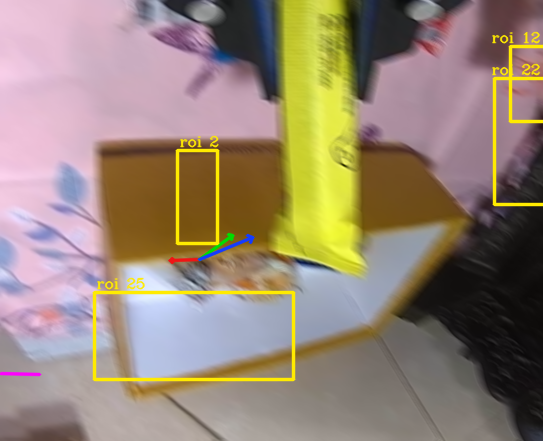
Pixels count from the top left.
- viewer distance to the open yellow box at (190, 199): 0.28 m.
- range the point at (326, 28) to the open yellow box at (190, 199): 0.20 m.
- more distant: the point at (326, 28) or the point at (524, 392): The point at (524, 392).
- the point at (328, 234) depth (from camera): 0.14 m.
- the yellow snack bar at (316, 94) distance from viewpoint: 0.11 m.
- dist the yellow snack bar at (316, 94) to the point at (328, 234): 0.05 m.
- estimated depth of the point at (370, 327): 0.52 m.
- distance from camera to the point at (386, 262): 0.49 m.
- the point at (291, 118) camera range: 0.11 m.
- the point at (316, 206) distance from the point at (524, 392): 0.59 m.
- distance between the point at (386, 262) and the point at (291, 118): 0.41 m.
